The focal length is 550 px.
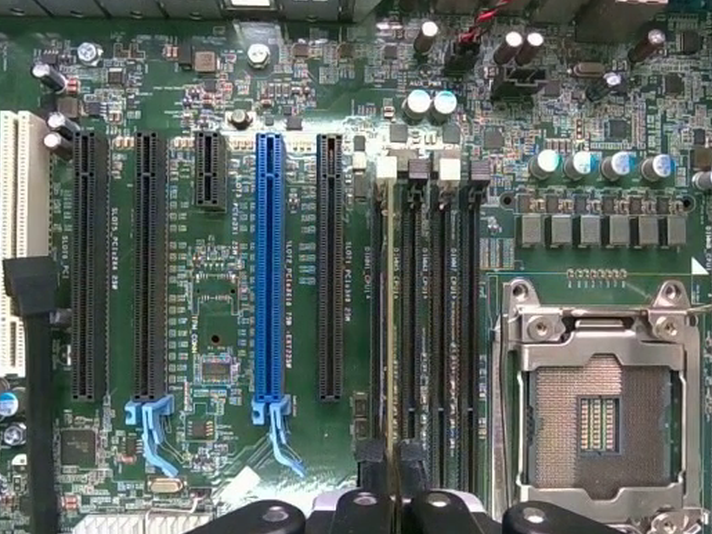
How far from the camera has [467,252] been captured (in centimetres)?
19.0

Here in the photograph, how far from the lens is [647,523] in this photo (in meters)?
0.189

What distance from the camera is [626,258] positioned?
0.195 m

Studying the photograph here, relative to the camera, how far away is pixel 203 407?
0.616ft

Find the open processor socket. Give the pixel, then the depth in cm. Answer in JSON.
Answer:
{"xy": [600, 418], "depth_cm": 19.1}

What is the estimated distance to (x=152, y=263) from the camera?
0.183 meters

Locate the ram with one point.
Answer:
[391, 342]

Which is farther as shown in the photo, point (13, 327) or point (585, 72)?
point (585, 72)

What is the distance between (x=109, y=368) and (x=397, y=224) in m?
0.111

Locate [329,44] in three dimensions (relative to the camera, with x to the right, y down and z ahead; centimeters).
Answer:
(-0.9, -7.8, 19.4)

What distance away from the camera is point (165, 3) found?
0.602 feet

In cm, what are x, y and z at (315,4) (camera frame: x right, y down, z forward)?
(-1.3, -8.8, 18.4)

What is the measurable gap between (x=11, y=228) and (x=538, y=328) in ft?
0.583

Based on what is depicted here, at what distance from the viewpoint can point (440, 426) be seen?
18.8 cm

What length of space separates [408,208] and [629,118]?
0.088 metres

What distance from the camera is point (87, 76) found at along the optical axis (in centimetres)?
19.0
